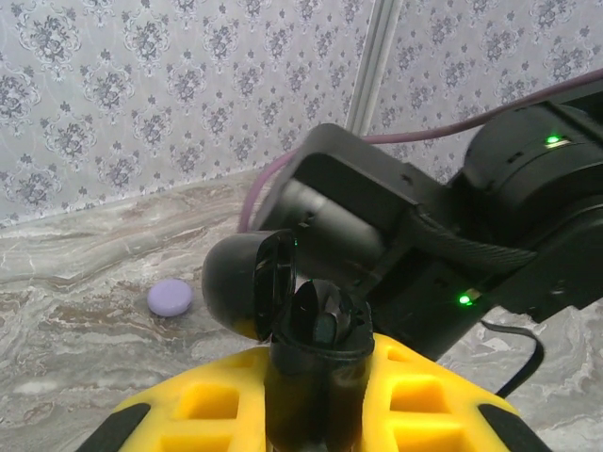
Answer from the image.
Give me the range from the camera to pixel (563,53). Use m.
The camera is 0.565m from pixel (563,53).
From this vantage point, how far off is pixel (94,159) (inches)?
21.4in from the camera.
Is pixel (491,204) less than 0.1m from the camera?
No.
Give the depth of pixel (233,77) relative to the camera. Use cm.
Estimated at 62.8cm.
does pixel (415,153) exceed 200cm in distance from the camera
No.
